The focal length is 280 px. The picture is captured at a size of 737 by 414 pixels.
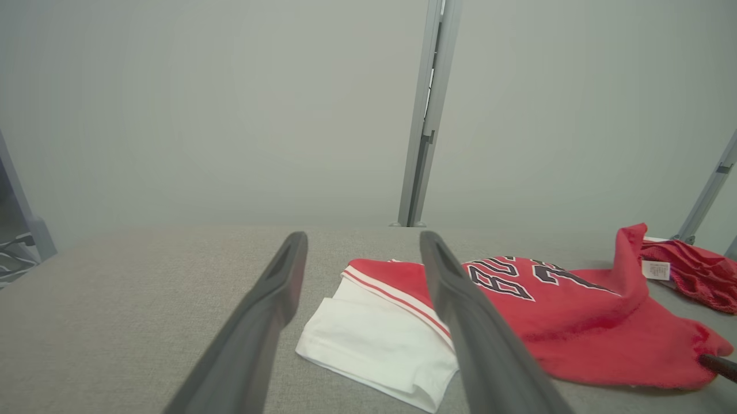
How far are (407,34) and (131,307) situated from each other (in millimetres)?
686

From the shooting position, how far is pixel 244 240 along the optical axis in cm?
40.8

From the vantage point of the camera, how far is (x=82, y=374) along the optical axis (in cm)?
20.5

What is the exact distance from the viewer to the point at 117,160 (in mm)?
653

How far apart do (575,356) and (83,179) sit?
99.6 centimetres

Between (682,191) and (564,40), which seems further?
(682,191)

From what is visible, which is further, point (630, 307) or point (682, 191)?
point (682, 191)

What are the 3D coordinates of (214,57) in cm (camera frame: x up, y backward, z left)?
(34.8, -59.3, 33.0)

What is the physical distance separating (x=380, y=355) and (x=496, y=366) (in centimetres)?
19.5

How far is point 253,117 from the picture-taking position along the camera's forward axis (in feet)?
2.140

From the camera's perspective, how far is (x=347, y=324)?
0.841ft

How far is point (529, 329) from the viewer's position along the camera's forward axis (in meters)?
0.254

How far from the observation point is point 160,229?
43.0 centimetres

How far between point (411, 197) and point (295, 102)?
38.9 centimetres

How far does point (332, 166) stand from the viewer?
0.725 metres

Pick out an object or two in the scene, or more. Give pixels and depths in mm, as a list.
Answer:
- garment [564,322]: 259 mm

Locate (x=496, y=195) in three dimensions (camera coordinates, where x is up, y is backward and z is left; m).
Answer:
(0.070, -0.813, -0.366)

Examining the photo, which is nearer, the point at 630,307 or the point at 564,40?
the point at 630,307
